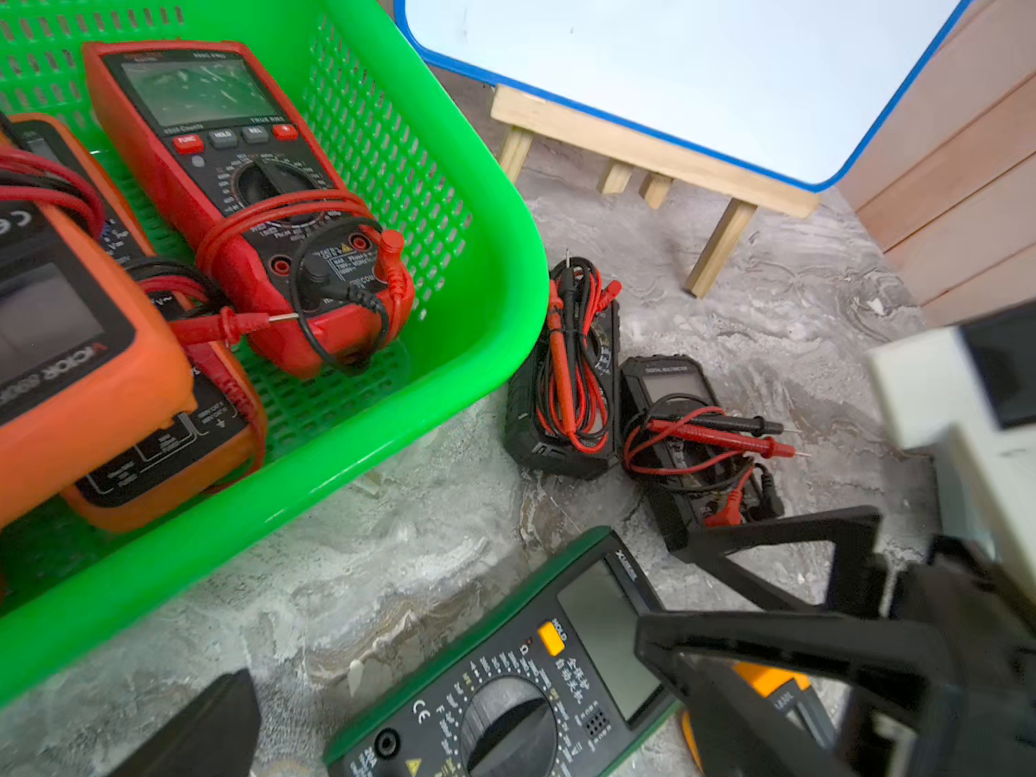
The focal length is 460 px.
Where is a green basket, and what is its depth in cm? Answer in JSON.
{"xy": [404, 147], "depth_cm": 21.7}
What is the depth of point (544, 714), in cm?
20.1
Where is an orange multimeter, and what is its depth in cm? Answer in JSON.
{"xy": [5, 363], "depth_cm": 11.7}
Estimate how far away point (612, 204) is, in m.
0.372
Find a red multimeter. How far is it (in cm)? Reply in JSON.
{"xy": [211, 136], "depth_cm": 20.8}
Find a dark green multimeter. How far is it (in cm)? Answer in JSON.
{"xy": [501, 731], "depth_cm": 19.4}
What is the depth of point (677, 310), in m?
0.353
